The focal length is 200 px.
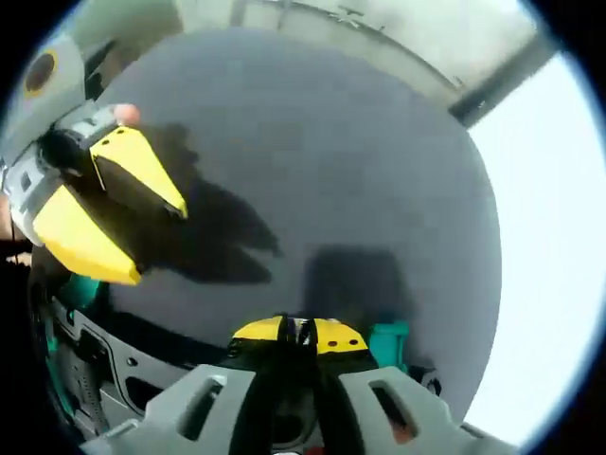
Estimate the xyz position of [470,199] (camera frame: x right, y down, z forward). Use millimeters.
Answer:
(250, -41, 216)

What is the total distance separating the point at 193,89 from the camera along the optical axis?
148 millimetres

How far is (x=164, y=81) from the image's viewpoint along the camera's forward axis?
5.64 inches

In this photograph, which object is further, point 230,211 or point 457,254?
point 457,254

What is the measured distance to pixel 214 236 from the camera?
0.12 metres

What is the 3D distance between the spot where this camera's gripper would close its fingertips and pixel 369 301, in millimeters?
40

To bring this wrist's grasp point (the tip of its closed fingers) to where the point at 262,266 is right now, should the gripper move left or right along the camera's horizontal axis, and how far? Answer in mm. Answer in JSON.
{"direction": "left", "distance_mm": 35}

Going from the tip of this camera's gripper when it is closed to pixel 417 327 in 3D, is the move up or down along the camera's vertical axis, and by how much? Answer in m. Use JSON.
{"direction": "down", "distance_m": 0.032}

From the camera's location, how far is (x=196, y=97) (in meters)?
0.15

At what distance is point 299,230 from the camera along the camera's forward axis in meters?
0.14

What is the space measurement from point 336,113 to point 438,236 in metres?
0.17

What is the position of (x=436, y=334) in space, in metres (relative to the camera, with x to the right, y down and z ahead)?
(0.132, 0.104, 0.141)

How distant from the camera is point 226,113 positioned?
5.84 inches

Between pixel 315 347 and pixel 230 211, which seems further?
pixel 230 211

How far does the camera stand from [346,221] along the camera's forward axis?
14.6 cm

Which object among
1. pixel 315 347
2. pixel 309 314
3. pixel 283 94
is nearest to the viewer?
pixel 315 347

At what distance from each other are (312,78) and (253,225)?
193 mm

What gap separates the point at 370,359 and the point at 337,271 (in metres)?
0.07

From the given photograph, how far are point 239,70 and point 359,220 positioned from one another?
0.21 meters

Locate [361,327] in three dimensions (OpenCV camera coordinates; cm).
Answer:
(4.3, 7.2, 12.7)

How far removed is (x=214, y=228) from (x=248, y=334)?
70 millimetres

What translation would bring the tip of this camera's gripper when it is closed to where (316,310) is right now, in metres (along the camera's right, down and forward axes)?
(-0.001, -0.001, -0.005)

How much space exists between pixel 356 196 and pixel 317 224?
0.04m

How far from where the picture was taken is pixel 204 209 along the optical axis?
12.3 centimetres

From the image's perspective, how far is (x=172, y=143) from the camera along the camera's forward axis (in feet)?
0.42

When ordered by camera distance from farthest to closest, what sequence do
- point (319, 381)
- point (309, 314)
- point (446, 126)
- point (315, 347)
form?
point (446, 126), point (309, 314), point (315, 347), point (319, 381)
